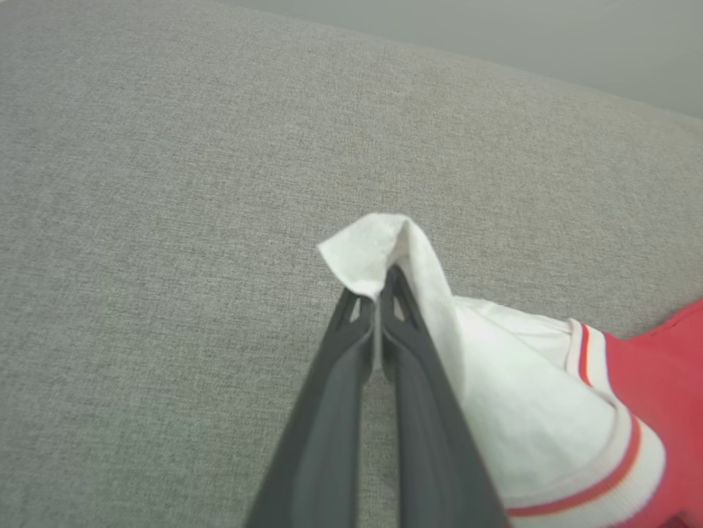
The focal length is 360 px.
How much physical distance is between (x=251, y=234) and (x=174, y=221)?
38mm

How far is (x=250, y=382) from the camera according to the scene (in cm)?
14.9

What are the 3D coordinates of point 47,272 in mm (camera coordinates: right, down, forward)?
(-134, 4, 157)

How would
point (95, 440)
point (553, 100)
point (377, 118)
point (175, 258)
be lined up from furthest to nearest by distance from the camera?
point (553, 100)
point (377, 118)
point (175, 258)
point (95, 440)

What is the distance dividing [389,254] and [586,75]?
1.956 feet

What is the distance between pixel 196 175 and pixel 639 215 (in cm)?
28.6

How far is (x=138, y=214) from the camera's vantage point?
0.178 meters

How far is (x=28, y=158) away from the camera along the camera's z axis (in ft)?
0.617

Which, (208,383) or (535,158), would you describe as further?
(535,158)

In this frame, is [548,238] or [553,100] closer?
[548,238]

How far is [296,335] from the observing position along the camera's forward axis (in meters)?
0.160

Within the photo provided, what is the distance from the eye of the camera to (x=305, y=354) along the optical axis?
0.514 feet

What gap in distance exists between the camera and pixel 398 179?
216 millimetres

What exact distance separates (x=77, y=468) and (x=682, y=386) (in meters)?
0.260

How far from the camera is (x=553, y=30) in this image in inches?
18.15

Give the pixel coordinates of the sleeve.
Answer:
[524,396]

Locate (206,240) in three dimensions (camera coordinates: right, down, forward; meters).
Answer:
(-0.071, -0.012, 0.176)

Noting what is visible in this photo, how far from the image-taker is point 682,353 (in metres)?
0.177
